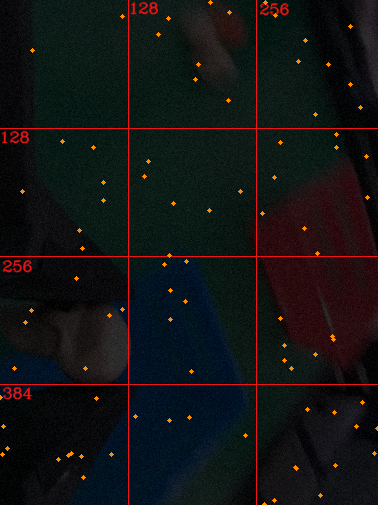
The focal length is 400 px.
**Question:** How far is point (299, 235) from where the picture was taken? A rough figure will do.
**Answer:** 327 mm

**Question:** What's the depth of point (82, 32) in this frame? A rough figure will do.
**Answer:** 264 mm

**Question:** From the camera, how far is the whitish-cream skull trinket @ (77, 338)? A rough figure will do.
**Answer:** 88 mm

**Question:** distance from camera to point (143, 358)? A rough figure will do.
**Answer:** 260 mm

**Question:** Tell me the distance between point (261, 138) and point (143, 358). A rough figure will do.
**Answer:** 239 mm

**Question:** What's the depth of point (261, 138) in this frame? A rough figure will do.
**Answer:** 386 mm

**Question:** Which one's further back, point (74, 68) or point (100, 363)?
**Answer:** point (74, 68)

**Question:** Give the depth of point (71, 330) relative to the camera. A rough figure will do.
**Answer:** 88 mm

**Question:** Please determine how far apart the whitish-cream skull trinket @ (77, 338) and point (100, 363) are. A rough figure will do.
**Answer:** 8 mm

